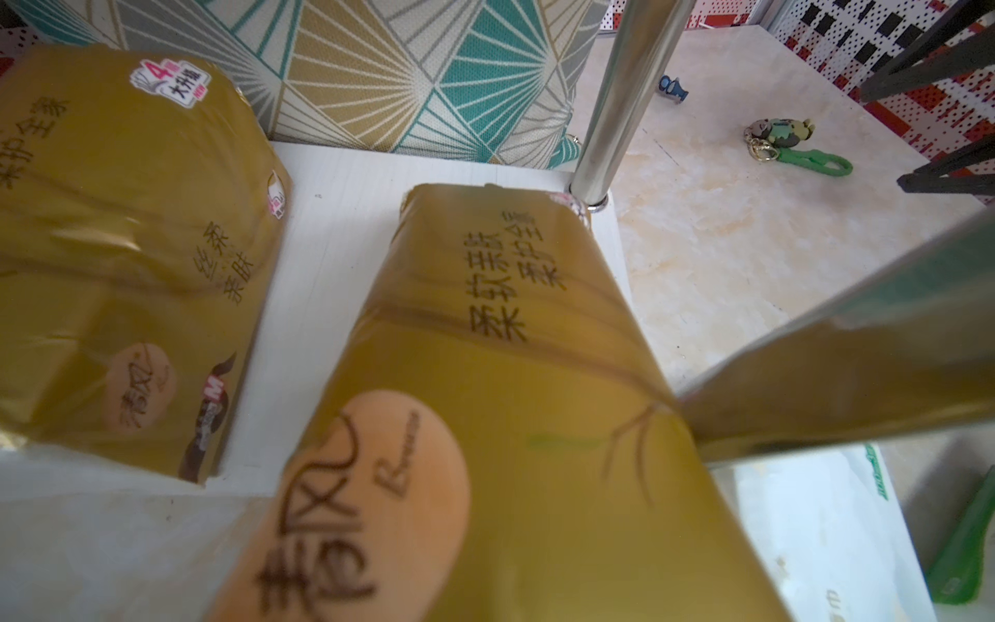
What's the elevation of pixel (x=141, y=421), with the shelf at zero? 4.6cm.
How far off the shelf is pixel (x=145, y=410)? 4.6cm.
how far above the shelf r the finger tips 6.0cm.
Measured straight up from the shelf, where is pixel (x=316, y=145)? 0.0cm.
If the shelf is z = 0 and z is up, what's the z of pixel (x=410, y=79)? 5.2cm.
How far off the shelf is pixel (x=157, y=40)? 5.8cm.
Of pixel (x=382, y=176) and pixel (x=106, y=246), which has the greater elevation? Pixel (x=106, y=246).
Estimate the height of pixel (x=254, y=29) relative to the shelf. 7.2cm.
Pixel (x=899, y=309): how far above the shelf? 12.2cm.
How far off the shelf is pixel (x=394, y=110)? 3.2cm.
